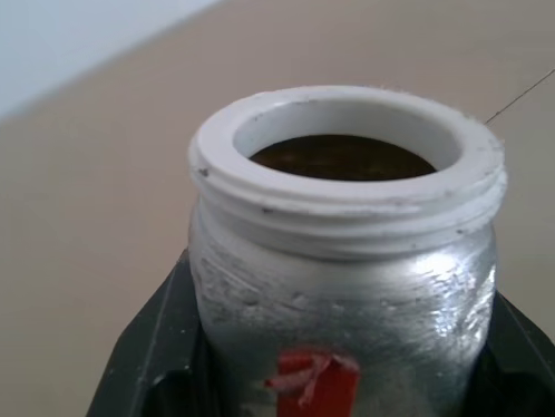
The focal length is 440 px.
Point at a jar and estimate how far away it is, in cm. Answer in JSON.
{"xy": [368, 271], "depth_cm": 5.3}
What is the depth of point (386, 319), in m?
0.06
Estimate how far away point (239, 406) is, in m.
0.07
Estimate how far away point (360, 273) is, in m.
0.05
